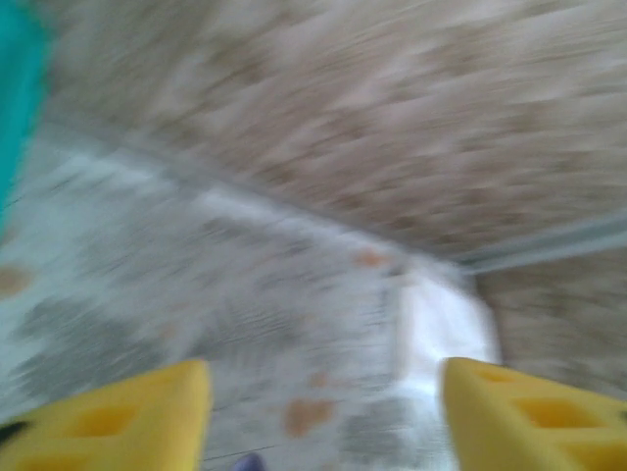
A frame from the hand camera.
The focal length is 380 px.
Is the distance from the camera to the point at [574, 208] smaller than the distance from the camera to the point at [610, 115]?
no
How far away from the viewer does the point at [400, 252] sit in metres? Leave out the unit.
0.701
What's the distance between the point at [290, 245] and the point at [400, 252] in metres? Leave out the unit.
0.257
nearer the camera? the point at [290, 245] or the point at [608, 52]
point at [608, 52]
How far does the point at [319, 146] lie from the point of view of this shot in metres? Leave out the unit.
0.465
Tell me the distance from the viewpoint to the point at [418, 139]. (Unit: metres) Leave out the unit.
0.455
